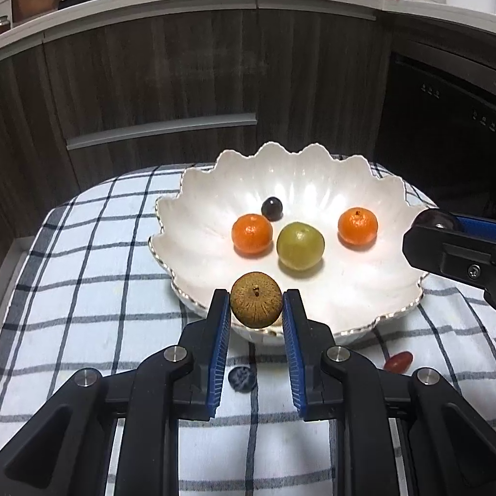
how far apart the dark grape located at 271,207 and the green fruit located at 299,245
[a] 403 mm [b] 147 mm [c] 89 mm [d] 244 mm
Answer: [c] 89 mm
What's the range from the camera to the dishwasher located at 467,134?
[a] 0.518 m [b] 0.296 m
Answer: [a] 0.518 m
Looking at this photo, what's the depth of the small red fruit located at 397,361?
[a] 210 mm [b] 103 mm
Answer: [a] 210 mm
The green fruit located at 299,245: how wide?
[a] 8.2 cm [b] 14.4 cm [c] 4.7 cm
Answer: [c] 4.7 cm
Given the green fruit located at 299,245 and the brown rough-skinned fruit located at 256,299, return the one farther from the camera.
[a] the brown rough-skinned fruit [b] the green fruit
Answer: [b] the green fruit
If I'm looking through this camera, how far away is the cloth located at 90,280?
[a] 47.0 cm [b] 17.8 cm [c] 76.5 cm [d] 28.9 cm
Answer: [d] 28.9 cm
